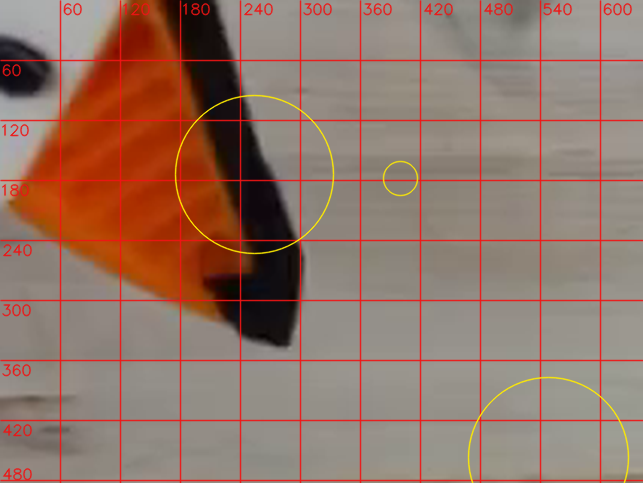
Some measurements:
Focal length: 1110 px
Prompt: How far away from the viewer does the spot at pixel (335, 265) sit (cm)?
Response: The camera is separated from the spot at pixel (335, 265) by 40.2cm.

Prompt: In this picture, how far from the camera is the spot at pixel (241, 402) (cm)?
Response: The distance between the lens and the spot at pixel (241, 402) is 43.0cm.

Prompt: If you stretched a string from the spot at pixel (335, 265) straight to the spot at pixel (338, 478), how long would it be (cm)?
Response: Measured in 3D, the distance from the spot at pixel (335, 265) to the spot at pixel (338, 478) is 9.5cm.

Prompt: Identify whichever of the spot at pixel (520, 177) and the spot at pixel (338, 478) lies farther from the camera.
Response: Looking at the spot at pixel (520, 177) and the spot at pixel (338, 478), the one further back is the spot at pixel (338, 478).

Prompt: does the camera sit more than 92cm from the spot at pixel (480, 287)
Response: no

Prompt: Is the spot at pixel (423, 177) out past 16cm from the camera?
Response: yes

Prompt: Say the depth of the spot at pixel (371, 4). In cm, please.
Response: Relative to the camera, the spot at pixel (371, 4) sits at a depth of 36.2cm.

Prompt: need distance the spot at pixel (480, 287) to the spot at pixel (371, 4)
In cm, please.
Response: The real-world distance between the spot at pixel (480, 287) and the spot at pixel (371, 4) is approximately 10.6cm.

